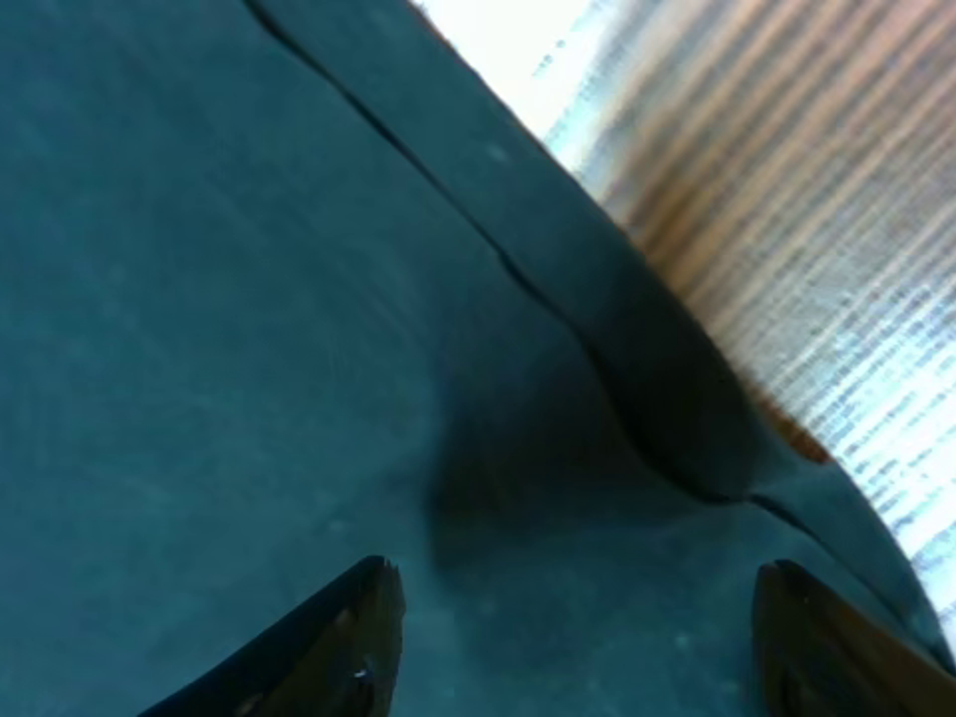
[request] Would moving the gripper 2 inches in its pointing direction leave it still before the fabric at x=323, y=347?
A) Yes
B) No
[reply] B)
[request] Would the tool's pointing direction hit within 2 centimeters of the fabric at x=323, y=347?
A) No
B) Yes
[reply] A)
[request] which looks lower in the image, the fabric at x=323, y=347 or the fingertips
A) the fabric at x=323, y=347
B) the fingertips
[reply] B)
